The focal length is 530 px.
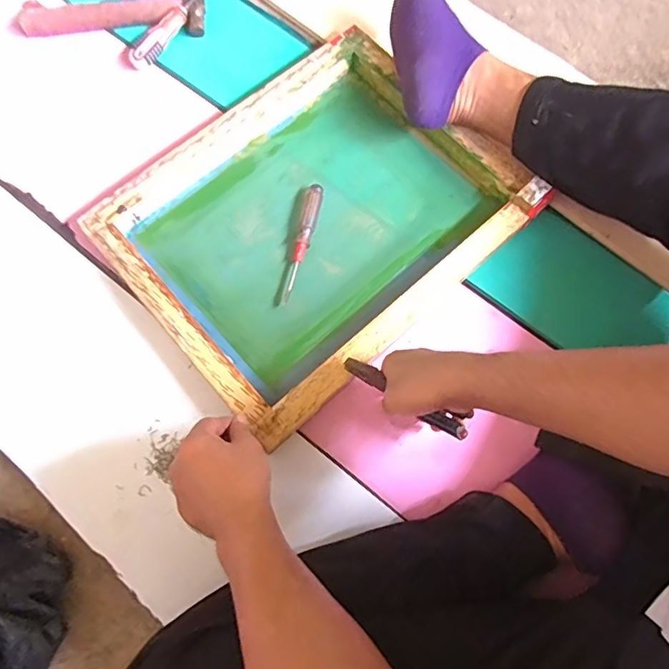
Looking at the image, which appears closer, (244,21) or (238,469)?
(238,469)

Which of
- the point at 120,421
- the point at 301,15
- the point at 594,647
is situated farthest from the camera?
the point at 301,15

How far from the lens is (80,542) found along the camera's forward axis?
0.576 meters

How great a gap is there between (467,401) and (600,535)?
204 millimetres

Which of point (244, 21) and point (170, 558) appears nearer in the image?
point (170, 558)

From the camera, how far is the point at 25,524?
22.87 inches

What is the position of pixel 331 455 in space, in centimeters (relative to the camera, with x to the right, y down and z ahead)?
(-0.3, 13.8, 60.2)

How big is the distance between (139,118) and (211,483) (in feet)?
1.773

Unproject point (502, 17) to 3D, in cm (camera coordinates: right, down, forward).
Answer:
(24.9, -46.8, 77.8)

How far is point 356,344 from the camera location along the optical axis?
60.0 cm

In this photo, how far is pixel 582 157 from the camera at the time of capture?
592 mm

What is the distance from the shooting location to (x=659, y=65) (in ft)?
2.500

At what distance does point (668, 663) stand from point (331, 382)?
1.209 feet

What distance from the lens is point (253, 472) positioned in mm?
478

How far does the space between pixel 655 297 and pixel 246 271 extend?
1.680ft

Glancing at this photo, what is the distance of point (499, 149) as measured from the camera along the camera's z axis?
66.2cm

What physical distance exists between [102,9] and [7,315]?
44.6 centimetres

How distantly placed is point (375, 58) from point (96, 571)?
28.24 inches

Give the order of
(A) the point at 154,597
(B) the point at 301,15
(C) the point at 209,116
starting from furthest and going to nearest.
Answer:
(B) the point at 301,15 > (C) the point at 209,116 > (A) the point at 154,597

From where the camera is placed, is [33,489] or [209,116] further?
[209,116]

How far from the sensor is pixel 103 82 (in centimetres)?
74.3

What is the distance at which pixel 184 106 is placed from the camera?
738 millimetres

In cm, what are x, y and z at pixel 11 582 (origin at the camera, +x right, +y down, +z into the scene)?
(-31.7, 24.3, 51.8)
